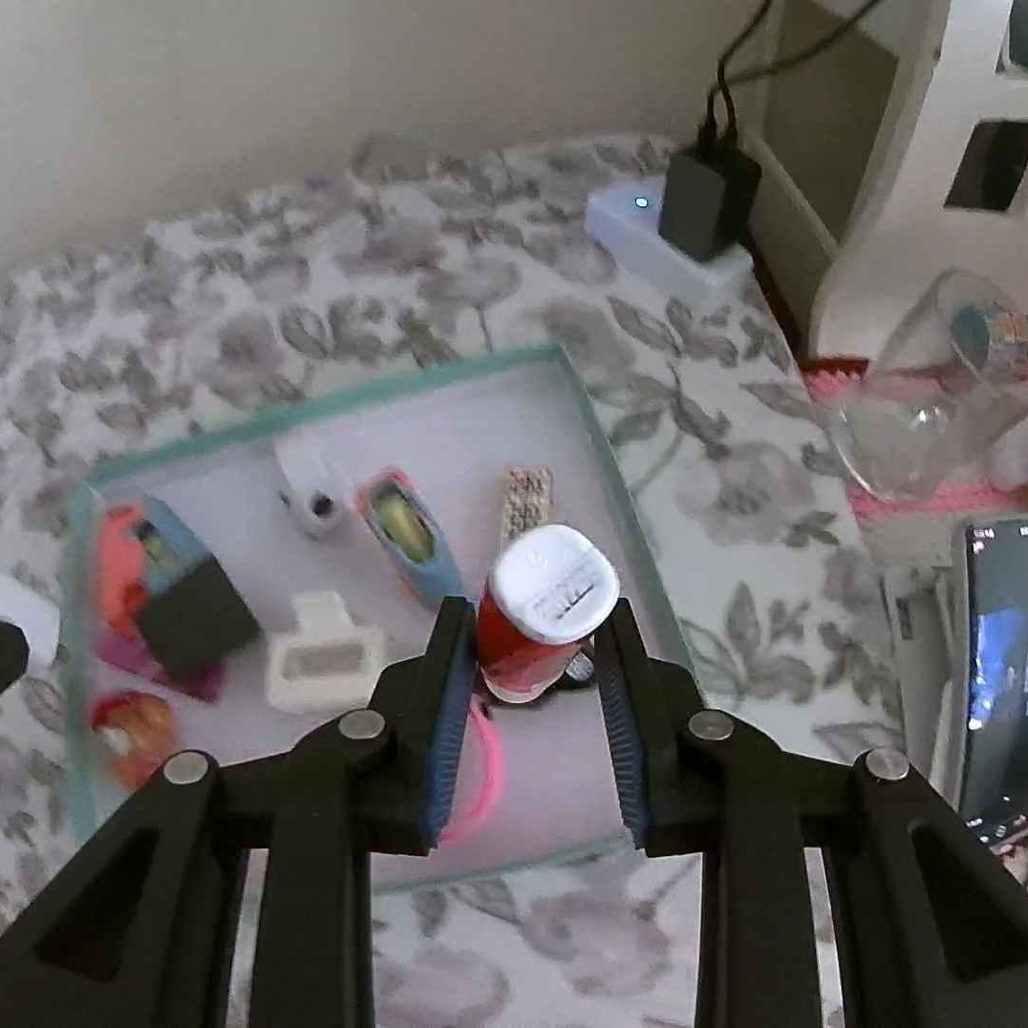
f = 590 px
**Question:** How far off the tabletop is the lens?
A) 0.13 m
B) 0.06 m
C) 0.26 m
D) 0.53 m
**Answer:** C

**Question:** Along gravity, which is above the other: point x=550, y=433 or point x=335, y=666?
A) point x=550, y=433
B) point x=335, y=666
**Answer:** B

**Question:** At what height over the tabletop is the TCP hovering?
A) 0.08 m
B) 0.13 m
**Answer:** B

